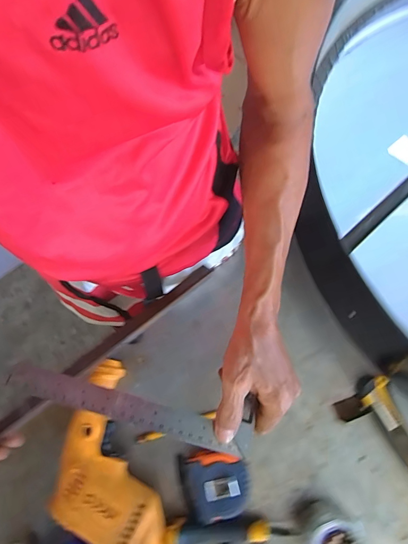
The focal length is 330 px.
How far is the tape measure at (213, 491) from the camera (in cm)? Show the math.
Endpoints: (205, 449), (205, 525)
Physical size: about 10.2 cm
Size in pixels = 525 - 449 = 76 px
Distance = focal length * physical size / size in pixels = 330 * 10.2 / 76 = 44.3 cm
